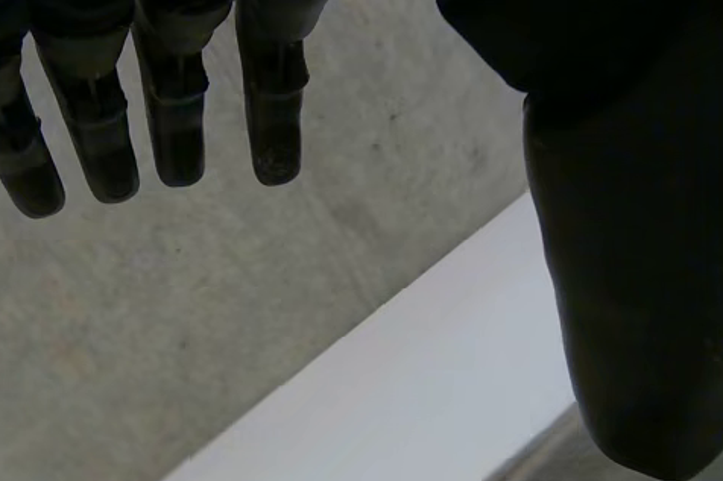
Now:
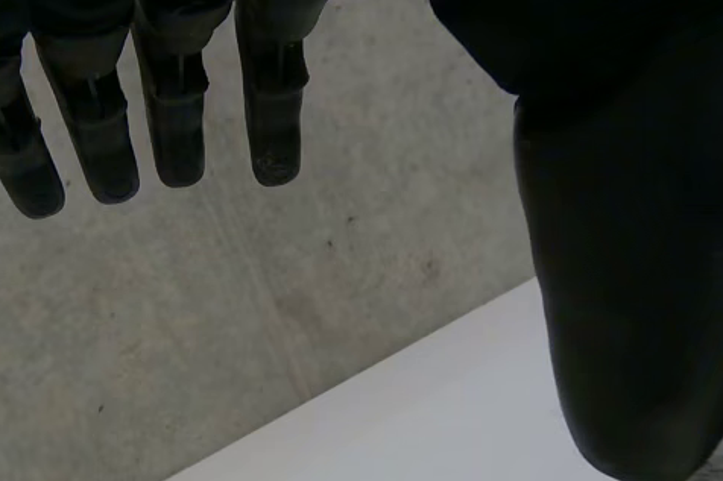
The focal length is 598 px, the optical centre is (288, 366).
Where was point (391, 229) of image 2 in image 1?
[433, 122]
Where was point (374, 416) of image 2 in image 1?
[455, 308]
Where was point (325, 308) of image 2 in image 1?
[381, 213]
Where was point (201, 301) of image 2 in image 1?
[260, 223]
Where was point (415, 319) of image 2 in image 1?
[468, 211]
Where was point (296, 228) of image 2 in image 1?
[342, 134]
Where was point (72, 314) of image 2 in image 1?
[139, 255]
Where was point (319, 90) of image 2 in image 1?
out of view
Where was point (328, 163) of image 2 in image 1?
[363, 60]
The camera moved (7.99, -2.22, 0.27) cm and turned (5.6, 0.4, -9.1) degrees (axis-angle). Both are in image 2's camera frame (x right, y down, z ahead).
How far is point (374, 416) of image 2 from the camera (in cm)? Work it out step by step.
In image 1: (455, 308)
Lens distortion: small
Without the rotation = (455, 308) rotated by (-5.6, -0.4, 9.1) degrees = (453, 393)
Shift in x = 453 − 374 = 79 px
Pixels from centre = 453 − 288 = 165 px
Depth = (focal length × move right − pixels from centre × move ahead) ÷ shift = (598 × 7.99 − 165 × 0.27) ÷ 79 = (4778.02 − 44.55) ÷ 79 = 4733.47 ÷ 79 = 59.9 cm
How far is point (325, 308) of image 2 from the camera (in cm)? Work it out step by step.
In image 1: (381, 213)
Lens distortion: small
Without the rotation = (381, 213) rotated by (-5.6, -0.4, 9.1) degrees = (393, 290)
Shift in x = 393 − 325 = 68 px
Pixels from centre = 393 − 288 = 105 px
Depth = (focal length × move right − pixels from centre × move ahead) ÷ shift = (598 × 7.99 − 105 × 0.27) ÷ 68 = (4778.02 − 28.35) ÷ 68 = 4749.67 ÷ 68 = 69.8 cm
